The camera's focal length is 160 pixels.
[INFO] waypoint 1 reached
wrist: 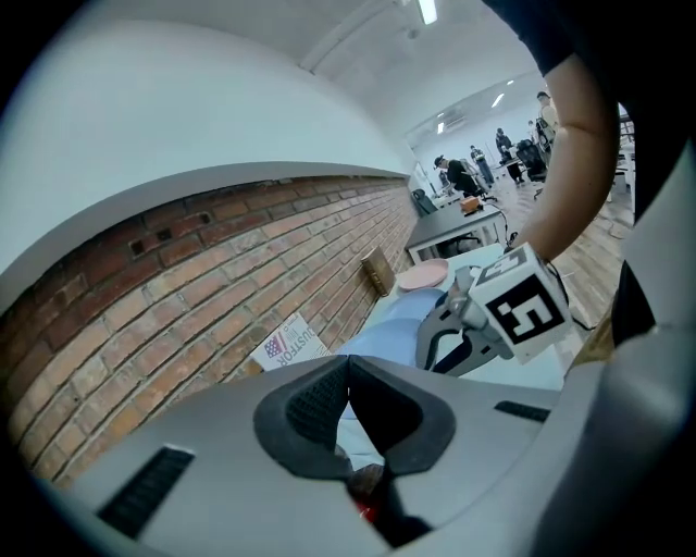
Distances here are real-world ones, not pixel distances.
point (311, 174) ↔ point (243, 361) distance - 0.754 metres
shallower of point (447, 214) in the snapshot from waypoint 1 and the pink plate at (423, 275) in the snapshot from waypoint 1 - the pink plate at (423, 275) in the snapshot from waypoint 1
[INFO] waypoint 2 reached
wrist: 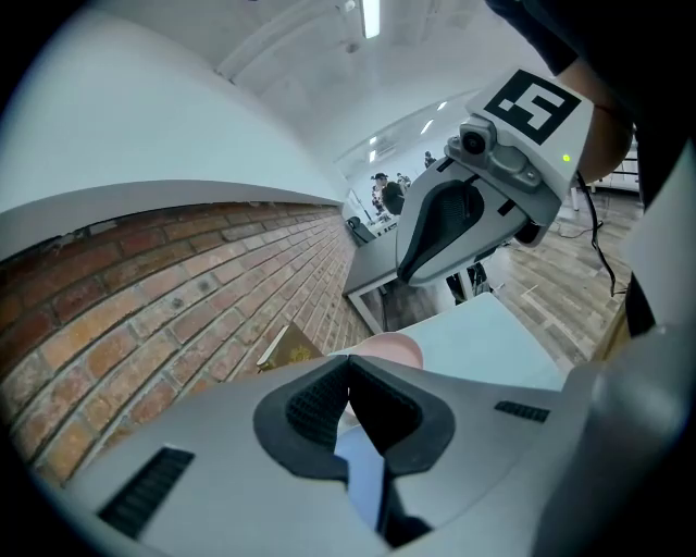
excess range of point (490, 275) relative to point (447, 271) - 1.378 metres
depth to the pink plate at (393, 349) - 0.441 metres
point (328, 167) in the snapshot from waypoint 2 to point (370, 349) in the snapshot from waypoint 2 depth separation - 1.839 metres
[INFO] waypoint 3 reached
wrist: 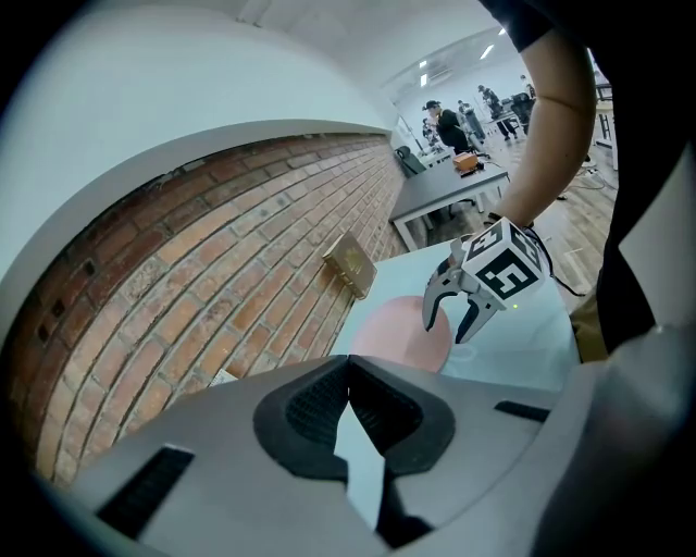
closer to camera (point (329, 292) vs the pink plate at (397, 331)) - the pink plate at (397, 331)
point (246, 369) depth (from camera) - 0.327 metres
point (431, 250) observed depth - 0.570 metres
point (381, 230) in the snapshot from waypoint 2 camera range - 2.968 metres
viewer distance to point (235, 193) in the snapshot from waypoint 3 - 0.398 metres
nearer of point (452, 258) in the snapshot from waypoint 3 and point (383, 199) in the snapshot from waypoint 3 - point (452, 258) in the snapshot from waypoint 3
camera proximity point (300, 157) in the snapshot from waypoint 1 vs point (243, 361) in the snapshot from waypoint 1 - point (243, 361) in the snapshot from waypoint 1
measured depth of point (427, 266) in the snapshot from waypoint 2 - 0.116 metres
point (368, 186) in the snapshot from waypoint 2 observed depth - 3.776 metres
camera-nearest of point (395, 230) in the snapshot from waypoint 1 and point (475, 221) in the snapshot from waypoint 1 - point (475, 221) in the snapshot from waypoint 1
